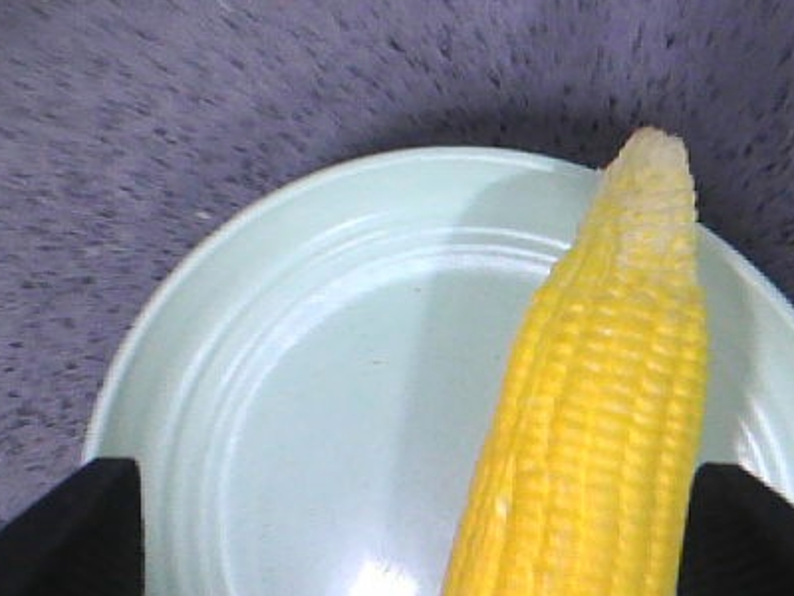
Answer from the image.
Q1. The plate located at 304,382 — depth? No need to be exact.
A1. 26 cm

Q2. Lateral offset direction of the plate located at 304,382 relative to the TCP: left or right?
A2. left

